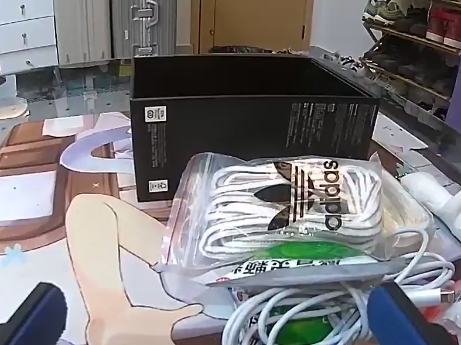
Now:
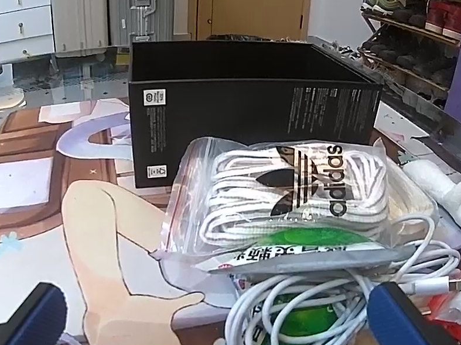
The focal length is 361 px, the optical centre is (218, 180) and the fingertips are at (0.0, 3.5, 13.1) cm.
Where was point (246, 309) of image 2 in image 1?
[243, 320]
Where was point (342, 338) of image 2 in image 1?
out of view
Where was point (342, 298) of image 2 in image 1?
[337, 310]
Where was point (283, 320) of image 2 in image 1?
[278, 331]
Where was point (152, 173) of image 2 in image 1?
[153, 187]
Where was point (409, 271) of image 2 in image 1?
[403, 283]
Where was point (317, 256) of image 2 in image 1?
[311, 270]
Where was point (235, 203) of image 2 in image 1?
[233, 217]
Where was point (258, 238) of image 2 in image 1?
[255, 252]
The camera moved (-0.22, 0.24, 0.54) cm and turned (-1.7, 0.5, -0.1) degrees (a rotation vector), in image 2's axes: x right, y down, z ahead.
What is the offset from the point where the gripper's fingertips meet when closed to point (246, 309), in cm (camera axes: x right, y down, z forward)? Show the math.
Same point in image 1: (243, 320)
Lens distortion: small
With the camera's turn undone = (243, 320) rotated by (1.7, -0.5, 0.1) degrees = (239, 308)
Disparity in x = 239 - 246 = -7 px, too small to triangulate
Depth by eye: about 12.8 cm
Right of the camera: about 1.1 cm
Down from the camera: about 4.8 cm
Offset = (right, down, depth) - fingertips = (1.1, 4.8, 12.8) - (0.0, 3.5, 13.1) = (1.1, 1.3, -0.3) cm
Would the fingertips close on that exact spot? maybe
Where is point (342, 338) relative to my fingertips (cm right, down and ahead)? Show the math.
Same point in image 1: out of view, so can't triangulate
Depth by eye: about 12.7 cm
Right of the camera: about 4.9 cm
Down from the camera: about 6.2 cm
Offset = (right, down, depth) - fingertips = (4.9, 6.2, 12.7) - (0.0, 3.5, 13.1) = (4.9, 2.7, -0.4) cm
Would the fingertips close on that exact spot? no
